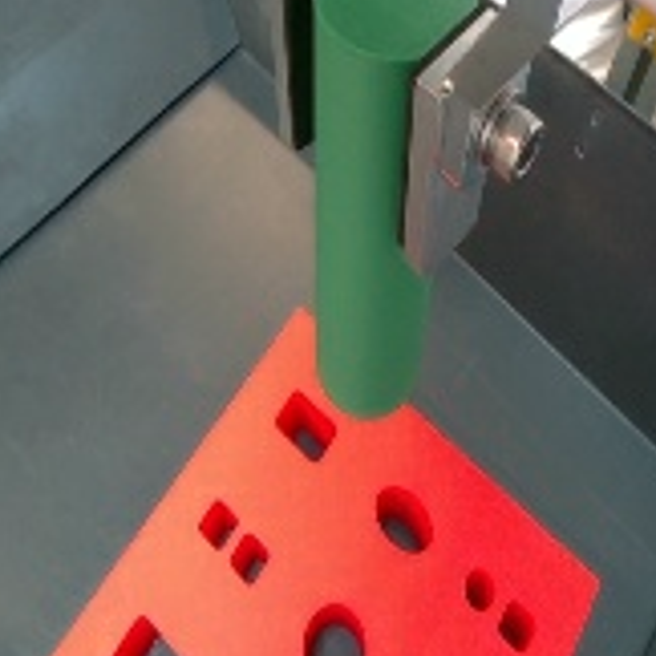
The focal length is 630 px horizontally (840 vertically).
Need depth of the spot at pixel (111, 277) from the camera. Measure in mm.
503

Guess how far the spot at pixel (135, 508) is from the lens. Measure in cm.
43.8

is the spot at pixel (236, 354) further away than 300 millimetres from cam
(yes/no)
yes

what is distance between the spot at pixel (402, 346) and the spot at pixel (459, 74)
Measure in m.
0.073

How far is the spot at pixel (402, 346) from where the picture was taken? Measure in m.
0.174

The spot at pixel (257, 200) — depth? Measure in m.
0.529

